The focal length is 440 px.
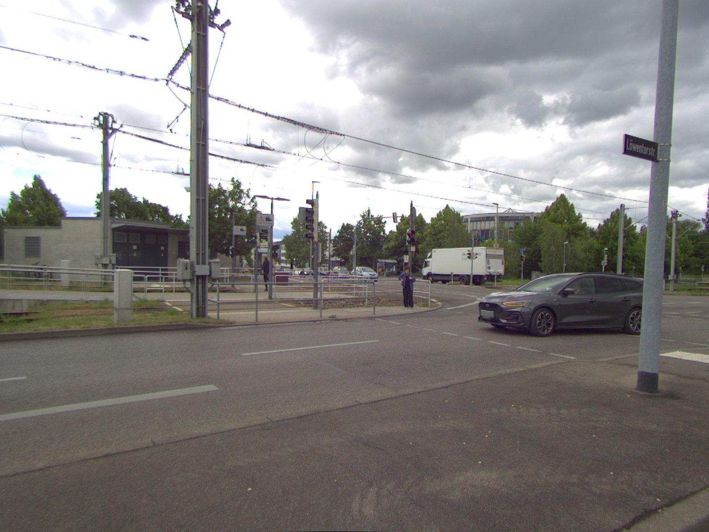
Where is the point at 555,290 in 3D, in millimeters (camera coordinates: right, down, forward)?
(4755, 566, 10577)

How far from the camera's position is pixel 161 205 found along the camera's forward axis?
5925cm

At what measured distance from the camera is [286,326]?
1013 centimetres

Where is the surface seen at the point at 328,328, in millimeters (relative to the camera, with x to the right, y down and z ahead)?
(-611, 1370, 9966)

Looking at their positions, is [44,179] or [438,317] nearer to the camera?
[438,317]

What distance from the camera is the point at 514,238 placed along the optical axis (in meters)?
67.8

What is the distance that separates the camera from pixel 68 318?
393 inches

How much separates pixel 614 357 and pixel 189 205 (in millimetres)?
9697

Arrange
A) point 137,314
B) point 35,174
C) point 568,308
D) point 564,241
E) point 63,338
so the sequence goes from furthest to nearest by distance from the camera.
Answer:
point 564,241 > point 35,174 > point 137,314 > point 568,308 > point 63,338

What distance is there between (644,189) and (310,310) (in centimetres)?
990

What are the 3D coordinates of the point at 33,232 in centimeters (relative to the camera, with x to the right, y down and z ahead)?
(-2077, -205, 2738)

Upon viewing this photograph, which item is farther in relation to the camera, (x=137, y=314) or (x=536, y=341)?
(x=137, y=314)

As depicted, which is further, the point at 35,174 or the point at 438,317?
the point at 35,174

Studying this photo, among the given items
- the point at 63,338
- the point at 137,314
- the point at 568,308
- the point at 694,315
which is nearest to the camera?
the point at 63,338

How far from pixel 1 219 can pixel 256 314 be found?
3302 centimetres

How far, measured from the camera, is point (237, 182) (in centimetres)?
3305

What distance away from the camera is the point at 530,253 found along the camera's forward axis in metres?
65.7

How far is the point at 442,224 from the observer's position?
7458cm

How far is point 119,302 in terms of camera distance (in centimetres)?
988

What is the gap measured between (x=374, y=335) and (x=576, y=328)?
5.46 m

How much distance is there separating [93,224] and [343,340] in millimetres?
24152

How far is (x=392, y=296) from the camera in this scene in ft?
67.6

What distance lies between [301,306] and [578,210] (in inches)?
2526
